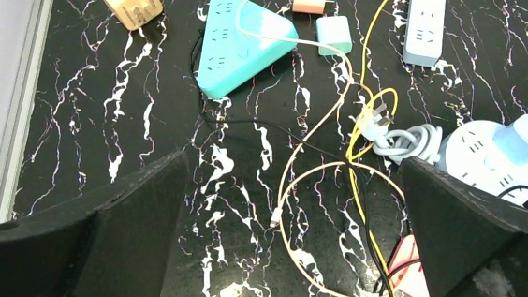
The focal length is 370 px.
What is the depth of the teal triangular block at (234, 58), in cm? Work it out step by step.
Real span ≈ 13.0 cm
Endpoints: (215, 99), (260, 6)
Apparent span = √((260 - 215)² + (99 - 6)²) = 103 px
Depth = focal length × real span / apparent span = 370 × 13.0 / 103 = 46.7 cm
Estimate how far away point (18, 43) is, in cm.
52.3
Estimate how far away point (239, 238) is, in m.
0.392
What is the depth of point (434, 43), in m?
0.456
